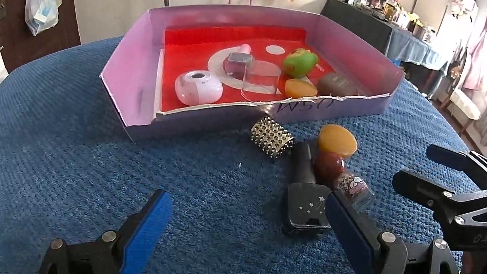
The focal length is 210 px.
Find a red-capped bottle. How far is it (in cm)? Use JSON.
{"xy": [345, 175], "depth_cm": 13.8}
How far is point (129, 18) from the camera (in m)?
1.034
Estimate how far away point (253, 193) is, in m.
0.146
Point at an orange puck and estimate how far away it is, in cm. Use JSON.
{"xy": [337, 139], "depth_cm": 17.1}
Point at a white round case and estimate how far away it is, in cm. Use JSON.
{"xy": [198, 87], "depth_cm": 18.4}
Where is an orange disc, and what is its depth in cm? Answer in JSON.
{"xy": [300, 87], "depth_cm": 22.0}
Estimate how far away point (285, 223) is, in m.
0.121
